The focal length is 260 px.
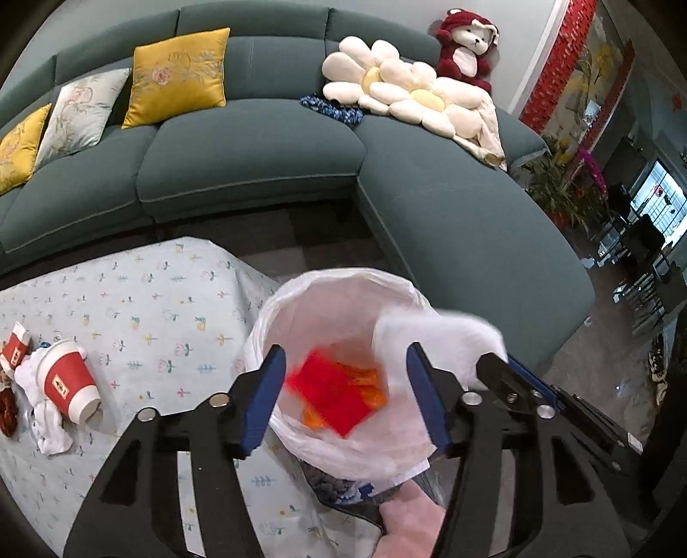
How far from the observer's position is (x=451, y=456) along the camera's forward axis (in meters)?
0.064

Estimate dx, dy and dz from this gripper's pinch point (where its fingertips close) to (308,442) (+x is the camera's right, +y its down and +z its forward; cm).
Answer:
(-3.2, 11.0, 7.0)

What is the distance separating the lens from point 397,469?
0.673 feet

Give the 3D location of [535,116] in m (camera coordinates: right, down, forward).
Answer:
(1.224, -1.048, 1.124)

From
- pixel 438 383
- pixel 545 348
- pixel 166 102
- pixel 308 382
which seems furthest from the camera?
pixel 166 102

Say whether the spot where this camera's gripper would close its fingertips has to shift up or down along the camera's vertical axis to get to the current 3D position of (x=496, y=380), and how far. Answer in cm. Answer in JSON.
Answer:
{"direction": "down", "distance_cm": 2.0}

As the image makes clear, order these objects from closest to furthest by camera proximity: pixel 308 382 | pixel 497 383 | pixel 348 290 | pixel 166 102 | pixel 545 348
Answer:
pixel 497 383
pixel 348 290
pixel 308 382
pixel 545 348
pixel 166 102

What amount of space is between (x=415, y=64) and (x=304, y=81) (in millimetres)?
558

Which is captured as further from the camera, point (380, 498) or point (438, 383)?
point (380, 498)

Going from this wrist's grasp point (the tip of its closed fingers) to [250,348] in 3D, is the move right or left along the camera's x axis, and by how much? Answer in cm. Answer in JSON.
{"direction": "left", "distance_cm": 9.3}

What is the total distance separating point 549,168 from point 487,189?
1.003 m

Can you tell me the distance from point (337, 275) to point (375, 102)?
96.4 centimetres

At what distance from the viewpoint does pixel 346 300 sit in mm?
373

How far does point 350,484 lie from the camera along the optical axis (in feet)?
1.250

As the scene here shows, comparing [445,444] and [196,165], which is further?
[196,165]

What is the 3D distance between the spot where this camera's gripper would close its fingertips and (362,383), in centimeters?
33.5

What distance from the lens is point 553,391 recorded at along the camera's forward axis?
10.8 centimetres

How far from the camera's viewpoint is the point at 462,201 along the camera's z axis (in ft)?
2.105

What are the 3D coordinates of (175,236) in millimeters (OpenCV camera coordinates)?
(-637, -160, 840)

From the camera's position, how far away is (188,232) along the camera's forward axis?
0.873 meters

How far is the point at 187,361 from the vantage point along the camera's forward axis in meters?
0.248

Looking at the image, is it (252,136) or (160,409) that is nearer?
(160,409)

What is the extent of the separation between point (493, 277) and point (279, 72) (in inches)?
43.49

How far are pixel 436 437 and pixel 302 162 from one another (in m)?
0.744

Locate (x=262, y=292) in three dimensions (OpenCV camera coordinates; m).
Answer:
(-0.125, 0.021, 0.387)

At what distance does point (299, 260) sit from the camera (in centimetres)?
93.4

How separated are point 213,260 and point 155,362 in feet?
0.527
